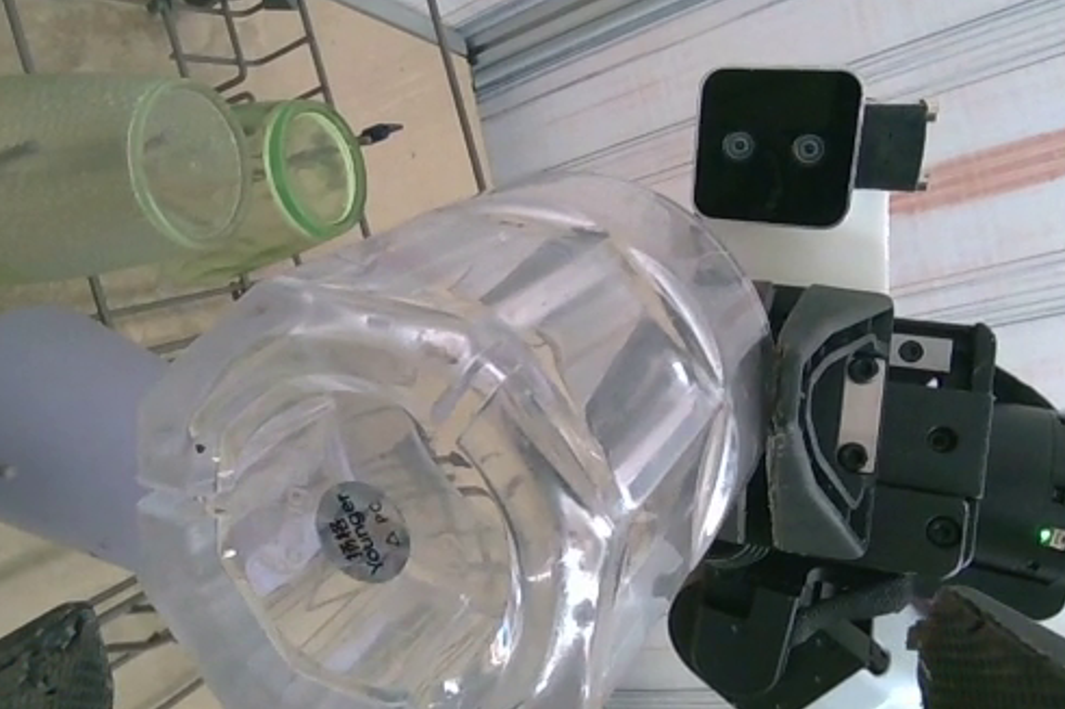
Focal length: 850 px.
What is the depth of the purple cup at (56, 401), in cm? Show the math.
True span ≈ 7.9 cm
Edge pixels: (12, 523), (88, 317)
Apparent span = √((88 − 12)² + (523 − 317)²) = 220 px
Depth = focal length × true span / apparent span = 850 × 7.9 / 220 = 30.5 cm
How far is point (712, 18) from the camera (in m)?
0.756
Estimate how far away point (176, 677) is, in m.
0.413
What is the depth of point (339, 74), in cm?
63.2
